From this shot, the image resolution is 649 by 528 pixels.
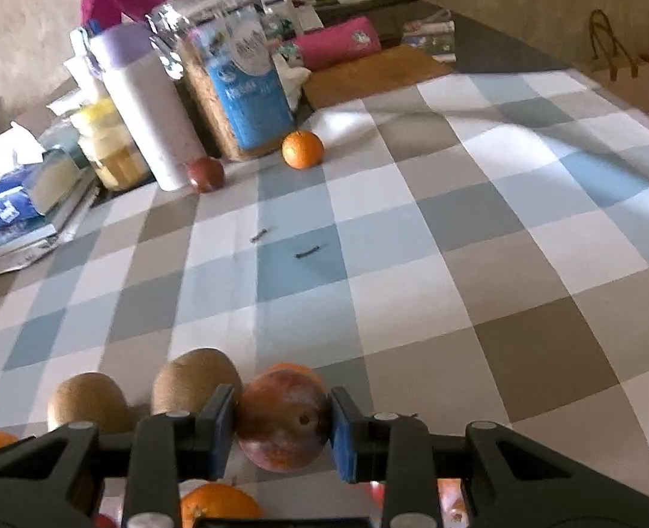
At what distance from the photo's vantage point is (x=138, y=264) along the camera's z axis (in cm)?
38.0

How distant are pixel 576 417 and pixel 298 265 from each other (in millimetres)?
208

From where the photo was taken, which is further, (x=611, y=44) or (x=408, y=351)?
(x=611, y=44)

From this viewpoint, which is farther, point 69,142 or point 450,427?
point 69,142

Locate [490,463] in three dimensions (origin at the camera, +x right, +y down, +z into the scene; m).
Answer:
(0.030, 0.035, 0.071)

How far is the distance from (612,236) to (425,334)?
149 millimetres

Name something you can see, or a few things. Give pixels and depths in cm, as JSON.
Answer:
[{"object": "dark red plum", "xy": [283, 420], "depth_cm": 11.9}]

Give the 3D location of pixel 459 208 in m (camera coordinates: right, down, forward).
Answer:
(0.099, -0.041, 0.316)

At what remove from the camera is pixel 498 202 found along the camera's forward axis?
0.31 meters

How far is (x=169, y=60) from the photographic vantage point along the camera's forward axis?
1.230ft

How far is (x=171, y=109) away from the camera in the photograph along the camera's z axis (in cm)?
42.4

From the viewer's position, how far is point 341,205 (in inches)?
14.10

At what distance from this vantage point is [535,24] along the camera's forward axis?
1399 millimetres

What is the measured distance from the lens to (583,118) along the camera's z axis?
0.37 metres

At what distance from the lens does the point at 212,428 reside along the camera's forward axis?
95mm

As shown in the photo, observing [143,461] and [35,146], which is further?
[35,146]

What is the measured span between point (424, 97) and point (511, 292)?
10.77 inches

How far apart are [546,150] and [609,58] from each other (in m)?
1.67
